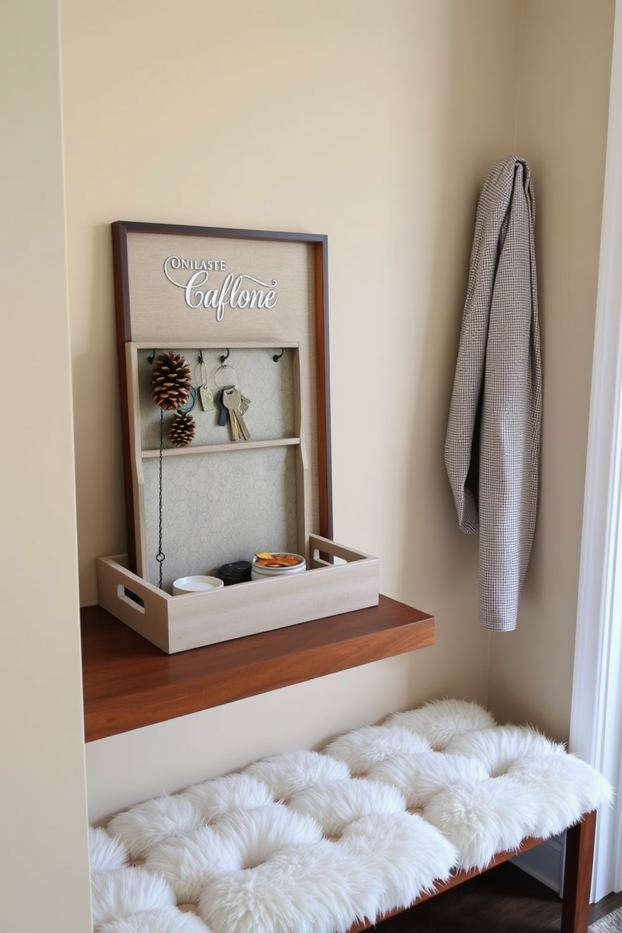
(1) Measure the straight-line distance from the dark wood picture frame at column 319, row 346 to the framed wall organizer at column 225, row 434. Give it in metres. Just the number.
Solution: 0.22
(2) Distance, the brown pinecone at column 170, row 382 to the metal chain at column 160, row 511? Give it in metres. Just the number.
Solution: 0.19
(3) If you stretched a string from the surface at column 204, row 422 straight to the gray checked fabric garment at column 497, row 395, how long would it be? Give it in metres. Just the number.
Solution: 0.54
